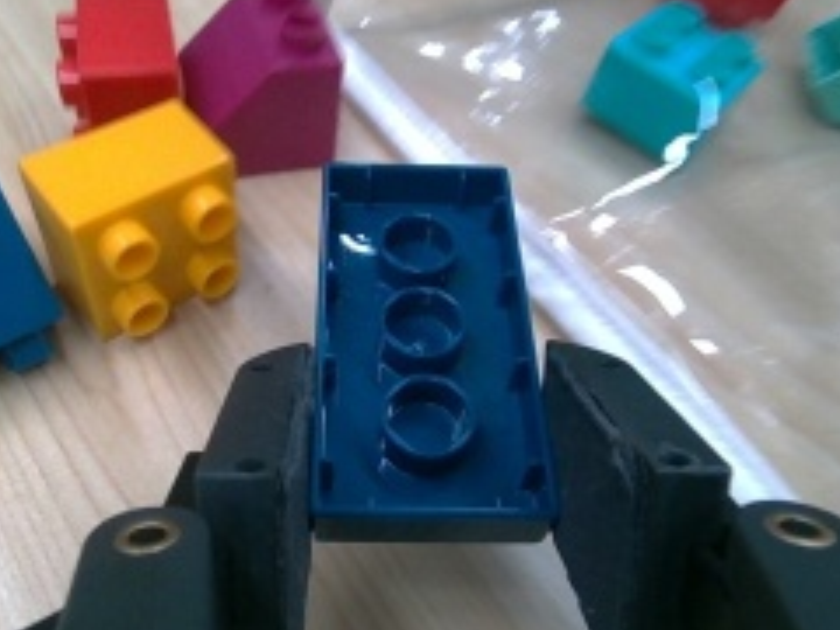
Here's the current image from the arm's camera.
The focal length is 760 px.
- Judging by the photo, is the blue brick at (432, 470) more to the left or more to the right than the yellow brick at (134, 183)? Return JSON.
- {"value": "right"}
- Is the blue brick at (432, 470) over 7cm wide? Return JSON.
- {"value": false}
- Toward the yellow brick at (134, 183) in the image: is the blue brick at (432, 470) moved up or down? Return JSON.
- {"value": "up"}
